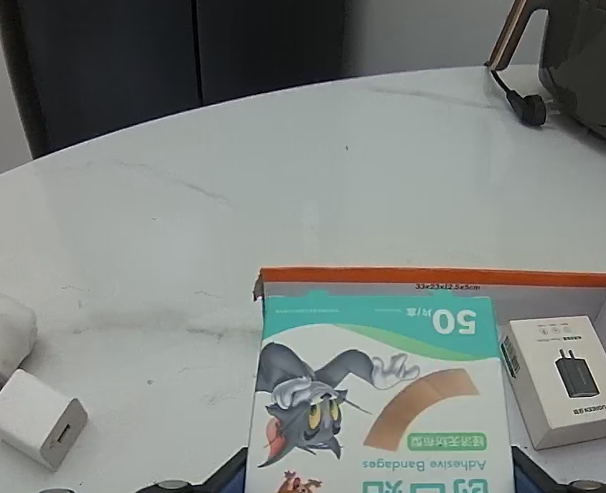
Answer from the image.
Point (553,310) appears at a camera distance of 31.4 cm.
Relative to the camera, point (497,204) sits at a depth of 43.4 cm.
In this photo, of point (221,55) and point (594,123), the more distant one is point (221,55).
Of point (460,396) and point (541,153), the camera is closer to point (460,396).
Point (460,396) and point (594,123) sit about 49.9 cm from each other.
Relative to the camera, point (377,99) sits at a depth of 57.0 cm.
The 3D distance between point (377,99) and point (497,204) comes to 20.3 cm.
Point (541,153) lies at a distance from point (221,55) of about 99.4 cm.
